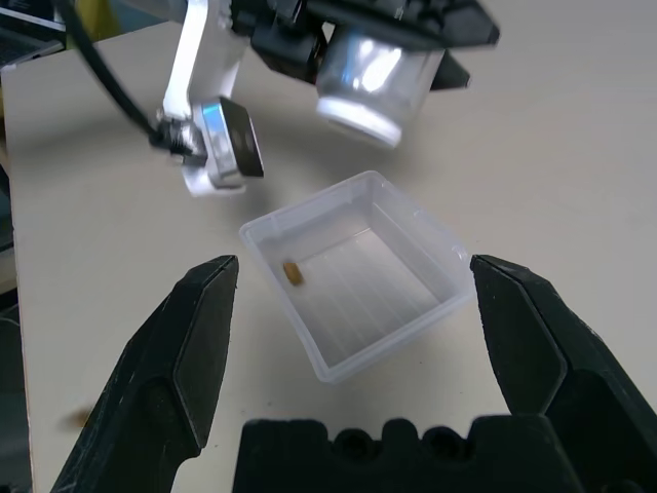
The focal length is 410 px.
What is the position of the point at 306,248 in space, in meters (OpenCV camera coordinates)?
(-0.009, 0.002, 0.283)

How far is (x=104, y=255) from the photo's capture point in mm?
298

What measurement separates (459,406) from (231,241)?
187mm

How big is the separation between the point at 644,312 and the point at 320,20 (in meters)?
0.24

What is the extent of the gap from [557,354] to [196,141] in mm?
170

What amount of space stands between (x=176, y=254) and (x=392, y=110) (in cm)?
18.8

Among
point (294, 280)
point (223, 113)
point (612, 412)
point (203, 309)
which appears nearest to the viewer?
point (612, 412)

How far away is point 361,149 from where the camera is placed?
36.0 cm

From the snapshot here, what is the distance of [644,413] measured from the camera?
6.6cm

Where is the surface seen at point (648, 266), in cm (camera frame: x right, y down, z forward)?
(20.5, 1.4, 24.7)

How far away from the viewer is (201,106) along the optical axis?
19.2 centimetres

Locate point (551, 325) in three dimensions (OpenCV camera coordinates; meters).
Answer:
(0.050, 0.017, 0.085)

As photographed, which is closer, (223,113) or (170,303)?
(170,303)

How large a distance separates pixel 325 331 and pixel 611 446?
0.18 metres

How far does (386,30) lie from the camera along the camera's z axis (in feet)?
0.57

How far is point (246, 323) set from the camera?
25.6 cm

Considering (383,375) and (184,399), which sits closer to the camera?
(184,399)

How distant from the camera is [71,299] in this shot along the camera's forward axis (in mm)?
272

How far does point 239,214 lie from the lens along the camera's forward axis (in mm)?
317

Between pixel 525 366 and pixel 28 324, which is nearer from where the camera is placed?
pixel 525 366

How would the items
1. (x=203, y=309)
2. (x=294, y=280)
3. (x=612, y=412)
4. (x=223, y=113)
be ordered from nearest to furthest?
(x=612, y=412) < (x=203, y=309) < (x=223, y=113) < (x=294, y=280)

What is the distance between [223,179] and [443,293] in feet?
0.48

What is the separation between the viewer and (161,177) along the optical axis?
13.94 inches
